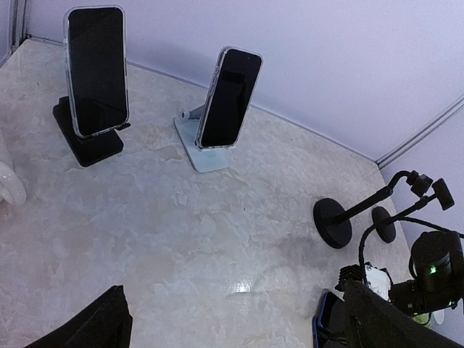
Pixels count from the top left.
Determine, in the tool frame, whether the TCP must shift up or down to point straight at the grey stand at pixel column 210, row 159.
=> down
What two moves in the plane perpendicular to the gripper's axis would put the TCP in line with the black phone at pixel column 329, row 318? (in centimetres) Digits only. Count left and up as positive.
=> (-15.8, -28.1)
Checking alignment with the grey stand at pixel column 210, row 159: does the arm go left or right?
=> left
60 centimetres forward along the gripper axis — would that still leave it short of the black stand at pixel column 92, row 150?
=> no
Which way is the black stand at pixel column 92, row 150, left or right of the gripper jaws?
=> left
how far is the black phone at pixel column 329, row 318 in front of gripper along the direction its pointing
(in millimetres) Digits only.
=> 151
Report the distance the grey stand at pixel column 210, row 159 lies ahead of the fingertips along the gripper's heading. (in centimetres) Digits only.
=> 31.9
